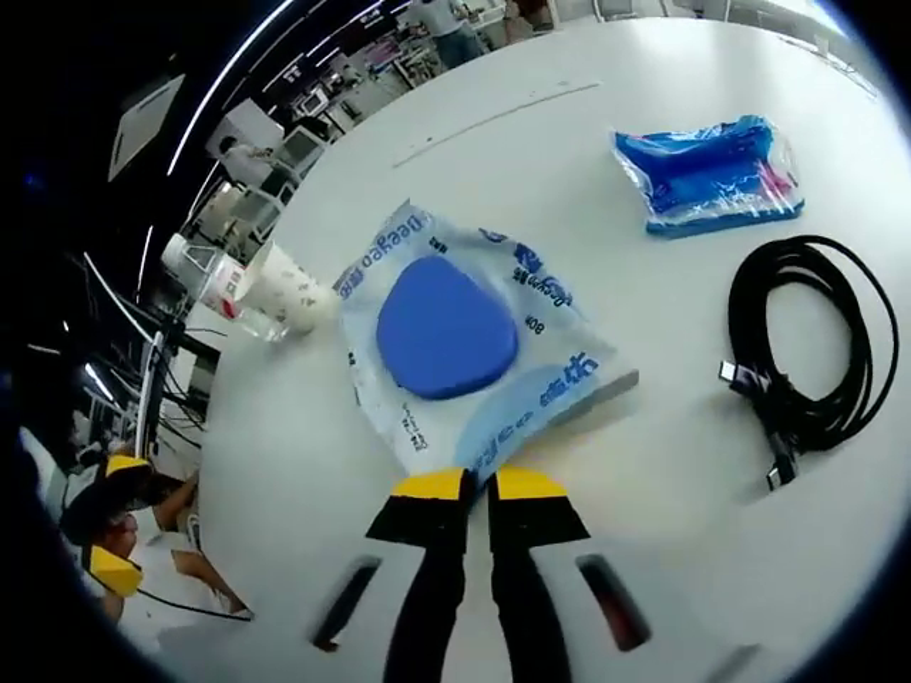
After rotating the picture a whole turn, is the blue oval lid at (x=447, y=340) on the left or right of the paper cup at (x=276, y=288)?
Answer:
Right.
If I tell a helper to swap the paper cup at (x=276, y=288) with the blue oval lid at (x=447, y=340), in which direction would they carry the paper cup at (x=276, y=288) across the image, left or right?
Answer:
Right.
